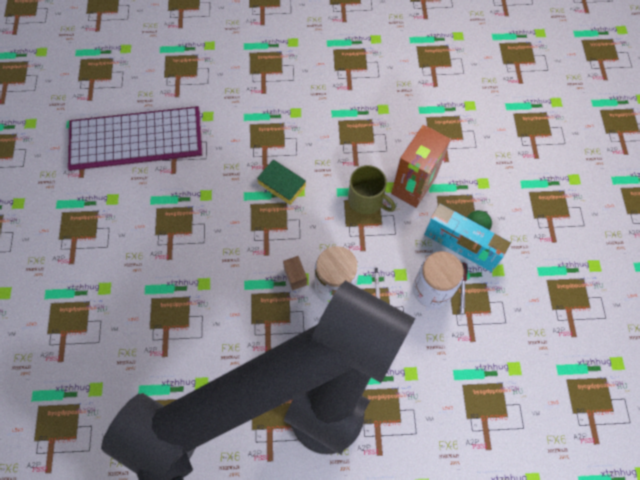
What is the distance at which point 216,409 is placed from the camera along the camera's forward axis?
2.956 ft

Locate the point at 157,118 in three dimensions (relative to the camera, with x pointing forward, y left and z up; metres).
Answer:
(1.400, 0.377, 0.282)

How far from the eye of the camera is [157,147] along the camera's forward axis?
1.374 metres

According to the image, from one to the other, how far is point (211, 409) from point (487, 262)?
64.9 centimetres

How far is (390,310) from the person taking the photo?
33.66 inches

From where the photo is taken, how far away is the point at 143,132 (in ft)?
4.545

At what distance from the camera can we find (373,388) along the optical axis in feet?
3.893

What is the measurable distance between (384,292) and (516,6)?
84.9 cm

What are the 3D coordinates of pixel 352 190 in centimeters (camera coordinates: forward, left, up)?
(126.2, -6.8, 10.3)

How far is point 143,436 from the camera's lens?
928 mm

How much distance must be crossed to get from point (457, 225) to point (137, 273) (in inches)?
26.48

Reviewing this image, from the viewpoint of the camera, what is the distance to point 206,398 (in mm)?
912

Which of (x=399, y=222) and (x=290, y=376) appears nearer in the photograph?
(x=290, y=376)

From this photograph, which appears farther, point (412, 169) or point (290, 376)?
point (412, 169)

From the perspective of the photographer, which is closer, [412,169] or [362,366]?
[362,366]

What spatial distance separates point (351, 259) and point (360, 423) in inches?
12.07

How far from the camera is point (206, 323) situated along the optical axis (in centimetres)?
123.5
